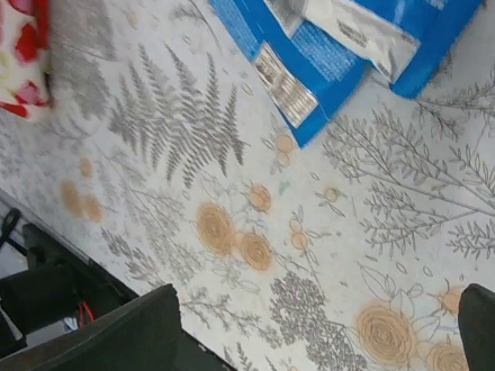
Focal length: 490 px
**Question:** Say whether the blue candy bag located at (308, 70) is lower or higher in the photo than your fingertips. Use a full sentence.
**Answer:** The blue candy bag located at (308, 70) is higher in the photo.

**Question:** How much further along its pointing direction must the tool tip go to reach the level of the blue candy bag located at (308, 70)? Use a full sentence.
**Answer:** The blue candy bag located at (308, 70) lies ahead of the gripper tips, along the gripper axis, by 5.6 in.

